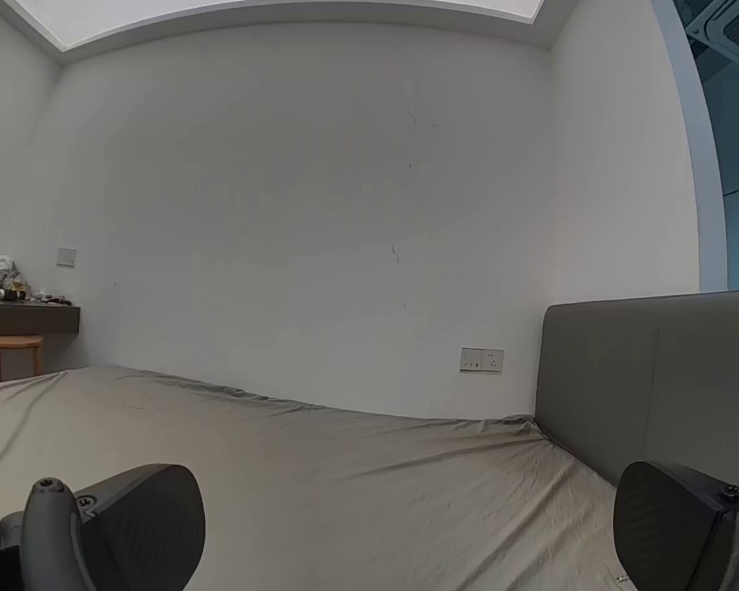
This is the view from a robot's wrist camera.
Tell me the distance between the spot at pixel (617,418) and the spot at pixel (504,45). (in centimeters)
around 179 centimetres
Which is closer to the camera if you compare the spot at pixel (504,45) and the spot at pixel (617,418)?
the spot at pixel (617,418)
How far would I have to move to get from the spot at pixel (473,68) to the spot at pixel (269,3) in a straight line? (in centimeters)
around 112 centimetres
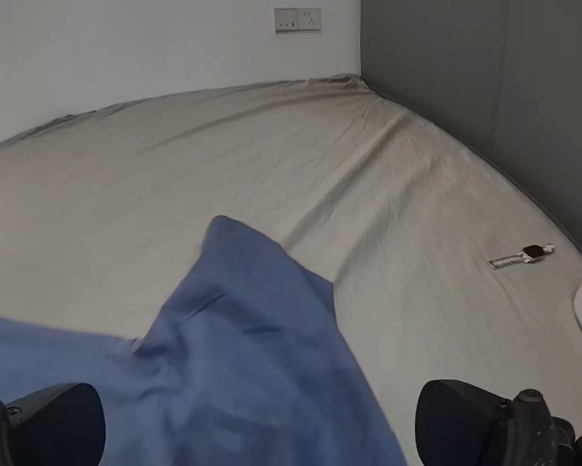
Tell me the distance between the spot at pixel (368,260) and the spot at pixel (85,176). (in centimeters)
around 55 centimetres
Which is closer to the camera if you compare the spot at pixel (90,276) and the spot at pixel (107,207)?
the spot at pixel (90,276)
How far would I have to move to get from the spot at pixel (90,276) to the spot at pixel (114,432) in a straight line? (in centimeters)
around 19 centimetres
